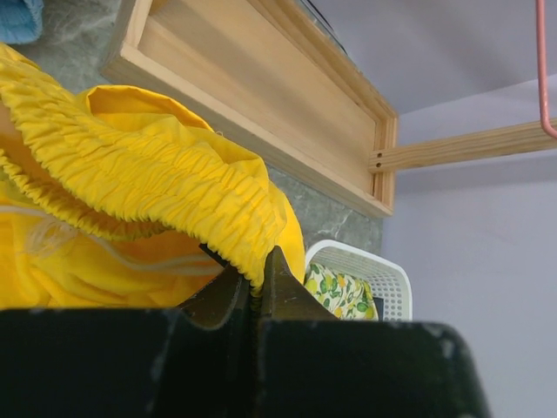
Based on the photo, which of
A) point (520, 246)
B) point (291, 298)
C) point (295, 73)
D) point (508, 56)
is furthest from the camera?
point (508, 56)

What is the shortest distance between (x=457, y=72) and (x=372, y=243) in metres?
0.41

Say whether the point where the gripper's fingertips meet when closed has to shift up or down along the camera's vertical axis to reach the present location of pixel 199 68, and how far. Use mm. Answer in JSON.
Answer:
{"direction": "up", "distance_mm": 197}

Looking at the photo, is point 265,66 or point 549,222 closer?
point 265,66

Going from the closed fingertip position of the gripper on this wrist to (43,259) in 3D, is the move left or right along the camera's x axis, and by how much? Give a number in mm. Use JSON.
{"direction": "left", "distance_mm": 125}

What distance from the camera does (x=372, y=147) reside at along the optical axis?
2.451ft

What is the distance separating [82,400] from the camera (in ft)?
0.10

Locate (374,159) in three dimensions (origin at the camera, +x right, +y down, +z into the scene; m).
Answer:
(0.206, -0.109, 0.721)

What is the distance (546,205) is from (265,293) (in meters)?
0.72

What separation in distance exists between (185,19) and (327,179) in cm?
29.7

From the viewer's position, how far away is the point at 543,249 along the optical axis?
0.60 m

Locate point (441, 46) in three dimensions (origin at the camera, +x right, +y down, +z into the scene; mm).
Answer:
(331, -332, 680)

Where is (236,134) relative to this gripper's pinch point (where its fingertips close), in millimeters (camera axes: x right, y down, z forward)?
(-46, -115, 283)

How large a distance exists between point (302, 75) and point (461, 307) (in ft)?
1.75

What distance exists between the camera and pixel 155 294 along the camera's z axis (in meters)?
0.18

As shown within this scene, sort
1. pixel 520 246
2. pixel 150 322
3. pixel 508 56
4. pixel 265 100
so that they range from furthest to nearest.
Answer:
pixel 508 56 → pixel 520 246 → pixel 265 100 → pixel 150 322

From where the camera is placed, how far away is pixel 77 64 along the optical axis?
12.86 inches

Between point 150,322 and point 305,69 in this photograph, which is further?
point 305,69

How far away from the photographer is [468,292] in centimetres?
65.9

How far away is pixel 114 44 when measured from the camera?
0.33 meters

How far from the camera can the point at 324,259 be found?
51.6 cm

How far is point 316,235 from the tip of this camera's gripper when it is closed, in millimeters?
444

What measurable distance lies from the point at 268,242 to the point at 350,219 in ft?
1.86

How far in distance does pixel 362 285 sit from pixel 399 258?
0.20 m

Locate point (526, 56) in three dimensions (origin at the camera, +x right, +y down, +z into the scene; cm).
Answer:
(48.9, -30.5, 66.3)

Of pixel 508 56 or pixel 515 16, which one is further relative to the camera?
pixel 508 56

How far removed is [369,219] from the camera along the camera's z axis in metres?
0.73
